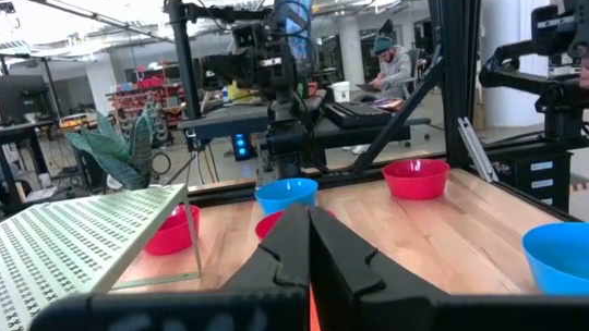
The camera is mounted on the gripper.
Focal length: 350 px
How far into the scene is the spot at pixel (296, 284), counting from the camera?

approximately 0.061 meters

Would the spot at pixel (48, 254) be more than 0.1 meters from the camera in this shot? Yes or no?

yes

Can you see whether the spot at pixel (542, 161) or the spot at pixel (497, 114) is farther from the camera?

the spot at pixel (497, 114)

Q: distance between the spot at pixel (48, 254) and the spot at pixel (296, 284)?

approximately 0.310 meters

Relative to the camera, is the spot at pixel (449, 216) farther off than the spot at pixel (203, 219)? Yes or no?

no

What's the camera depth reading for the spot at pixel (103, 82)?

approximately 4.535 meters

